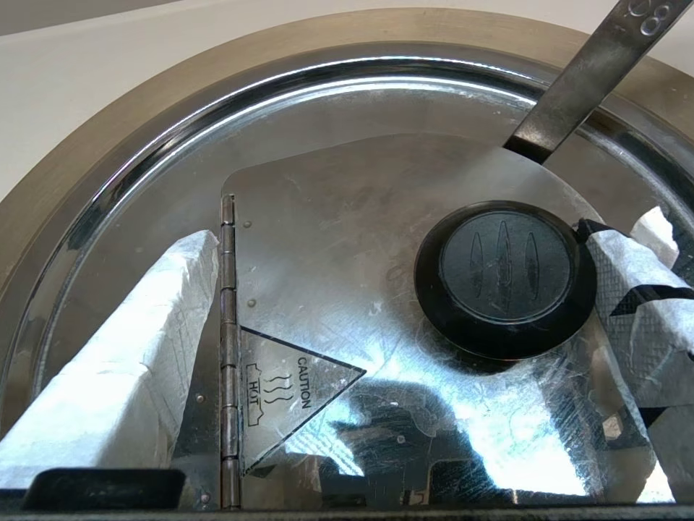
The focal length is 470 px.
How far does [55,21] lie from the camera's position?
23.0 centimetres

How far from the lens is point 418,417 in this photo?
11.1 centimetres

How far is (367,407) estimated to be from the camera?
112 mm

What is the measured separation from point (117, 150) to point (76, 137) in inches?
0.80

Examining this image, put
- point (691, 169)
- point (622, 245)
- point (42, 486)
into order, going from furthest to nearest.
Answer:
1. point (691, 169)
2. point (622, 245)
3. point (42, 486)

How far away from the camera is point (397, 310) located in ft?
0.402

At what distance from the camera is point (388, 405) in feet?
0.367

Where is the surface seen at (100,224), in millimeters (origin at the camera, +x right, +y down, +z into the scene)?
(-89, -13, 169)

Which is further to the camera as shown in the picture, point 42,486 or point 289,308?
point 289,308

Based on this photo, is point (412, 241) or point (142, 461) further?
point (412, 241)

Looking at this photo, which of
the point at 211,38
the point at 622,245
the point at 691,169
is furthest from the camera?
the point at 211,38

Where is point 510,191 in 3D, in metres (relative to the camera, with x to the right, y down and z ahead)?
(0.048, -0.020, 0.135)

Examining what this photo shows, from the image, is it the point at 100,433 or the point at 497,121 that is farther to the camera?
the point at 497,121

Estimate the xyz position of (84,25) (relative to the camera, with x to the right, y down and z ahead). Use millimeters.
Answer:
(-130, -116, 232)

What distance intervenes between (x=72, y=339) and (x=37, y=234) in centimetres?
4.0

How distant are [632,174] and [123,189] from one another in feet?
0.600

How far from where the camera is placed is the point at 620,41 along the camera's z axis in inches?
4.86

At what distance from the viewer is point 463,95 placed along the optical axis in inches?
7.18

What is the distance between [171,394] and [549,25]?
0.197m

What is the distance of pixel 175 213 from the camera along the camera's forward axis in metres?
0.170

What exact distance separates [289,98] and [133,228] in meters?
0.078

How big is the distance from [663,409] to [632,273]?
0.028 meters

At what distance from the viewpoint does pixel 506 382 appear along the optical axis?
0.363 feet
